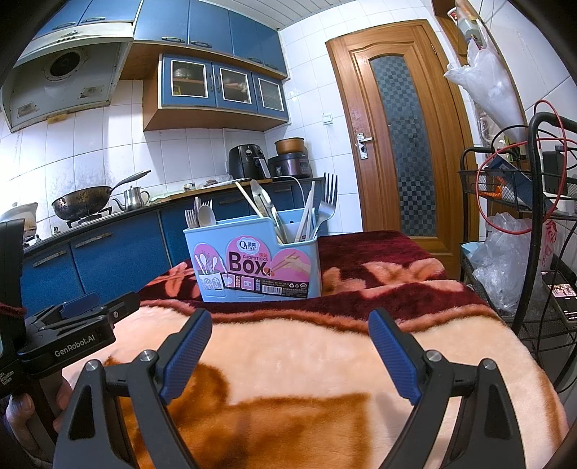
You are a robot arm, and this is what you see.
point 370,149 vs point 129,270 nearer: point 129,270
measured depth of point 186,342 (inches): 3.2
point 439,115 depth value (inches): 37.5
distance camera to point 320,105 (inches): 56.1
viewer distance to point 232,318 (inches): 10.1
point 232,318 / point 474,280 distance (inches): 16.5
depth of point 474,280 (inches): 11.9
